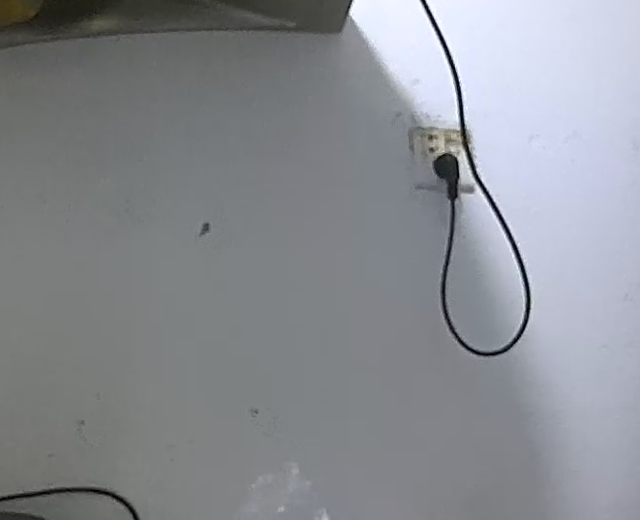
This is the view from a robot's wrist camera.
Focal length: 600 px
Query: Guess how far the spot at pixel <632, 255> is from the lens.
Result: approximately 87 cm
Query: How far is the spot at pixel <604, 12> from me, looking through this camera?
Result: approximately 93 cm
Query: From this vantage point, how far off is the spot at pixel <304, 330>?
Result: approximately 76 cm
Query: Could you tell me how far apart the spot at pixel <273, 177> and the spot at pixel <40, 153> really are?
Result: approximately 32 cm
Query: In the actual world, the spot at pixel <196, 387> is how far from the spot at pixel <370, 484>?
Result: approximately 27 cm
